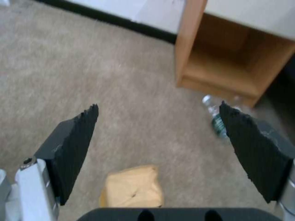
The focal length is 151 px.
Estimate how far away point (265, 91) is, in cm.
73.9
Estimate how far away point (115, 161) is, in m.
0.48
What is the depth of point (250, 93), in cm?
70.6
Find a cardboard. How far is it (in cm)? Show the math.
Pixel: (133, 187)
Endpoints: (103, 185), (160, 185)
Span in the image = 160 - 103 = 57 px
Real span ≈ 14.4 cm
Distance = focal length × real span / span in the image = 151 × 14.4 / 57 = 38.1 cm
